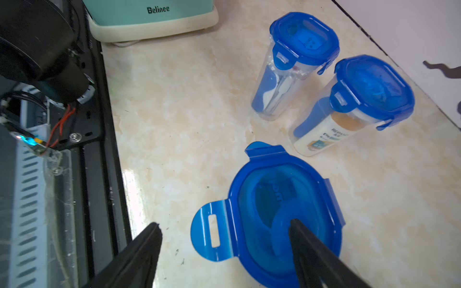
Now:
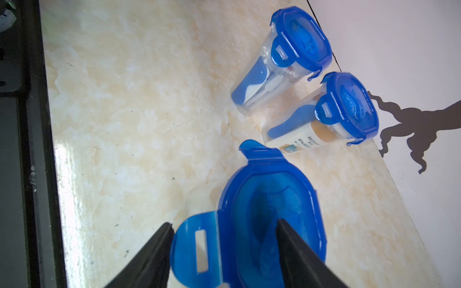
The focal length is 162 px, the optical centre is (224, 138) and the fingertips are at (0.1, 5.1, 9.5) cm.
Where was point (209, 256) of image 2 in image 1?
[220, 235]
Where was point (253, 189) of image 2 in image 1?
[256, 181]
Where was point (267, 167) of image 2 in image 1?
[268, 161]
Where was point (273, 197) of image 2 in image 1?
[280, 187]
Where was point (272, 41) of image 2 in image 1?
[272, 49]
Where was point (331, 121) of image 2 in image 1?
[348, 109]
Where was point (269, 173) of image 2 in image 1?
[270, 167]
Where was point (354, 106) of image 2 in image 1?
[375, 88]
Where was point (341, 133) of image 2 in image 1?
[364, 118]
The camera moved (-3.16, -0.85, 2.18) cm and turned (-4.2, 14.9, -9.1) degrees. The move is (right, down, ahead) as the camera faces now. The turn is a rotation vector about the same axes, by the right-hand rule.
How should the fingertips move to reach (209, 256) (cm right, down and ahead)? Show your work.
Same point in image 1: (220, 235)
Lens distortion: small
Corrected for the turn = (220, 235) rotated by (4.2, -14.9, 9.1) degrees = (163, 219)
Shift in x = 163 - 209 = -46 px
Pixels from centre = 163 - 224 = -61 px
Depth = (focal length × move right - pixels from centre × move ahead) / shift = (162 × (-3.16) - (-61) × 2.18) / (-46) = (-511.92 - (-132.98)) / (-46) = -378.94 / (-46) = 8.2 cm
Right of the camera ≈ -0.7 cm
Down from the camera ≈ 5.6 cm
Offset = (right, down, depth) - fingertips = (-0.7, 5.6, 8.2) - (0.1, 5.1, 9.5) = (-0.8, 0.5, -1.3) cm
Between the fingers? yes
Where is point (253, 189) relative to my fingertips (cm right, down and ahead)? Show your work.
Same point in image 1: (256, 181)
Lens distortion: small
Corrected for the turn = (256, 181) rotated by (4.2, -14.9, 9.1) degrees = (207, 169)
Shift in x = 207 - 253 = -46 px
Pixels from centre = 207 - 224 = -17 px
Depth = (focal length × move right - pixels from centre × move ahead) / shift = (162 × (-3.16) - (-17) × 2.18) / (-46) = (-511.92 - (-37.06)) / (-46) = -474.86 / (-46) = 10.3 cm
Right of the camera ≈ 1.8 cm
Down from the camera ≈ 3.0 cm
Offset = (right, down, depth) - fingertips = (1.8, 3.0, 10.3) - (0.1, 5.1, 9.5) = (1.7, -2.1, 0.8) cm
Between the fingers? no
